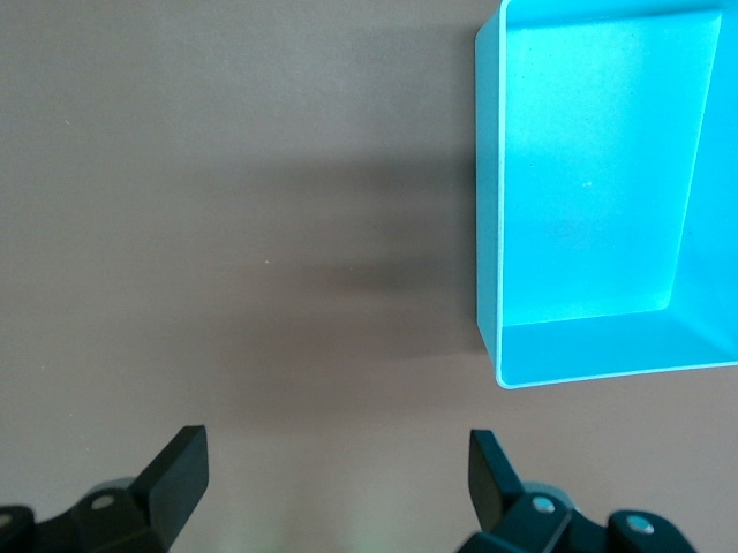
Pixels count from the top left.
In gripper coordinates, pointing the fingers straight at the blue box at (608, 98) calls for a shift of 24 centimeters to the right and 20 centimeters up.
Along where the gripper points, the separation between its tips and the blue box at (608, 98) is 28 centimeters.
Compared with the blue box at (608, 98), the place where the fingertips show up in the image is lower.
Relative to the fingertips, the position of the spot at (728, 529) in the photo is lower.
